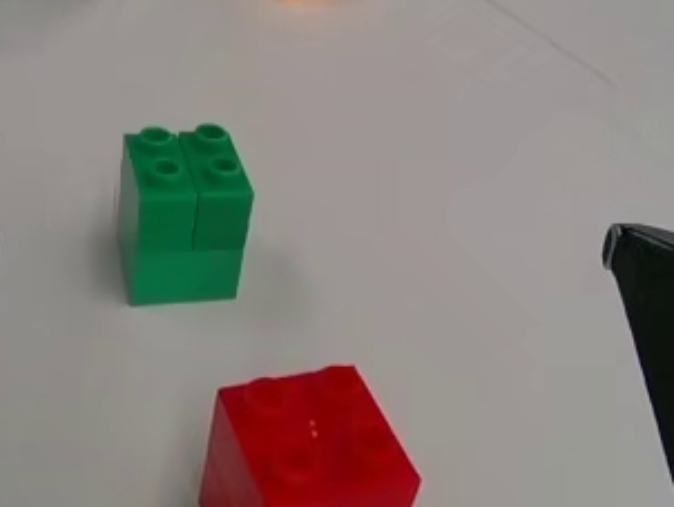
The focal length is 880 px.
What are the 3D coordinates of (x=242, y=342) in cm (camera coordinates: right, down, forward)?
(-2.7, 2.4, 24.8)

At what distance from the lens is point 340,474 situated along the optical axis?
6.73 inches

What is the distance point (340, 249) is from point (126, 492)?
0.374ft

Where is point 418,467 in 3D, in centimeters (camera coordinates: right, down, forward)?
(2.0, 5.3, 22.7)

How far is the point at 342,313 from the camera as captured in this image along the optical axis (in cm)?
26.7

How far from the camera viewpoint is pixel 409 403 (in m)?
0.24

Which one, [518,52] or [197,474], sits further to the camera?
[518,52]

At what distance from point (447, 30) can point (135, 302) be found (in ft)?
0.85

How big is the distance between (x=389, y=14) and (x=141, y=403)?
285 mm

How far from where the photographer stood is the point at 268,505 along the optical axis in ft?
0.54

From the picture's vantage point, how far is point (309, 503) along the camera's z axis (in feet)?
0.54

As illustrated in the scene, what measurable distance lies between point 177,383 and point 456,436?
0.241 feet

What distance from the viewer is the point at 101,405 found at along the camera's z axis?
8.65 inches

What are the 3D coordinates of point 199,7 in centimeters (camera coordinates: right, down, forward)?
(-6.5, -11.7, 40.9)

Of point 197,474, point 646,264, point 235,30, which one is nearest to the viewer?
point 646,264

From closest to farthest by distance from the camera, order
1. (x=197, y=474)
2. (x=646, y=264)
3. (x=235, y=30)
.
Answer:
(x=646, y=264) → (x=197, y=474) → (x=235, y=30)

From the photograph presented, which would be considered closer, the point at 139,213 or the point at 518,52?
the point at 139,213

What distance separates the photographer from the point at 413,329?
26.8cm

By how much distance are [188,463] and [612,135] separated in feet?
0.84

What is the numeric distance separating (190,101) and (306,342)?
12.9 centimetres

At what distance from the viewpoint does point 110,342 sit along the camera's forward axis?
23.7 centimetres

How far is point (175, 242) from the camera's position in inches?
9.34
